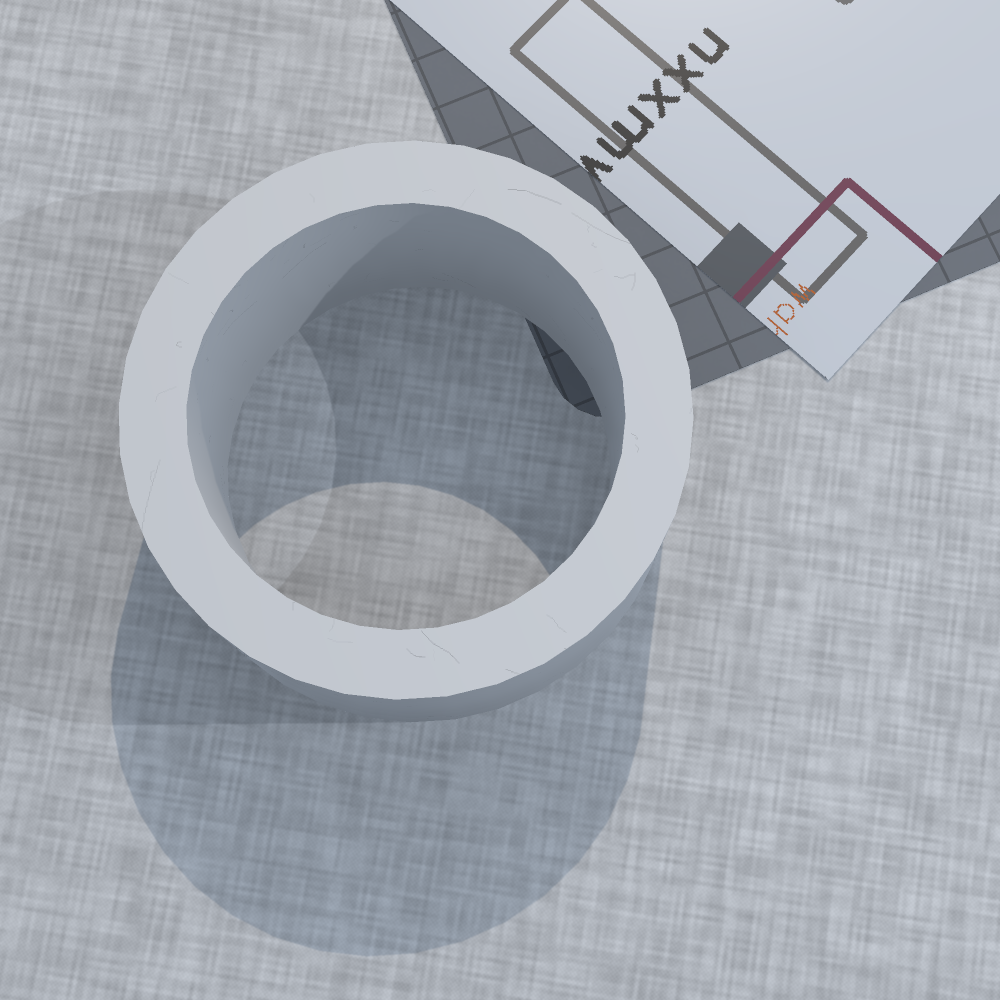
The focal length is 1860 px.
(1) is pixel column 753, row 90 further away than 700 millimeters from cam
Return a boolean.
Solution: False
(2) Quick one: depth of pixel column 986, row 414? Reply in plain English.
Solution: Close to 371 millimeters.
(3) Kindly provide the distance between pixel column 324, row 787 and pixel column 665, row 263. Reply in plain English.
Solution: Looks like 125 millimeters.
(4) Are the camera and pixel column 45, row 565 separated by more than 160 millimeters? Return a boolean.
Solution: True
(5) distance from camera to pixel column 665, row 263? Reply in plain English.
Solution: Pixel column 665, row 263 sits about 377 millimeters away.
